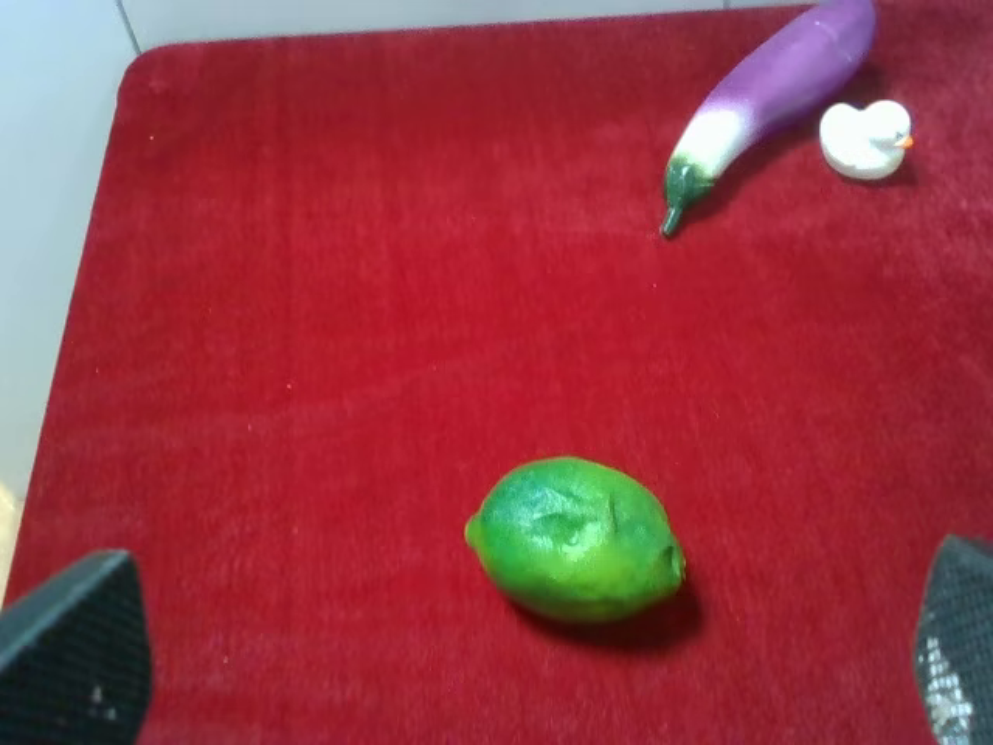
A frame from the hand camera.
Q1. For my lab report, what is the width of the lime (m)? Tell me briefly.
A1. The lime is roughly 0.072 m across.

